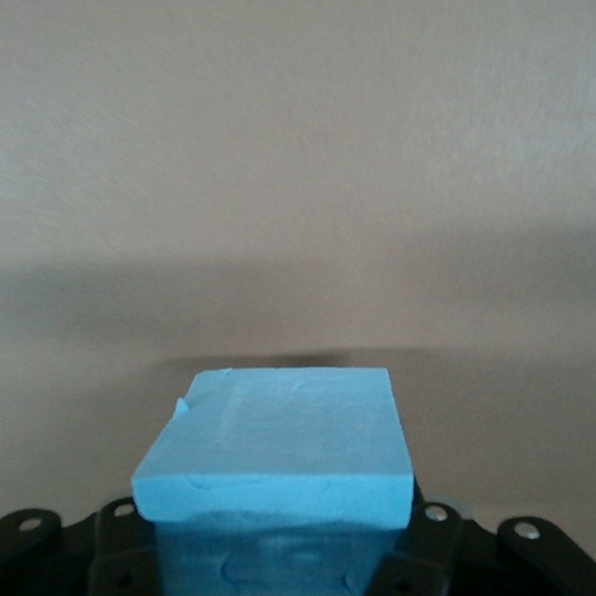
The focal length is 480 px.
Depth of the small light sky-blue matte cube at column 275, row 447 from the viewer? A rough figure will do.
I'd say 0.12 m.

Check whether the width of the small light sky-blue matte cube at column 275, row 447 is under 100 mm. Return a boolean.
True

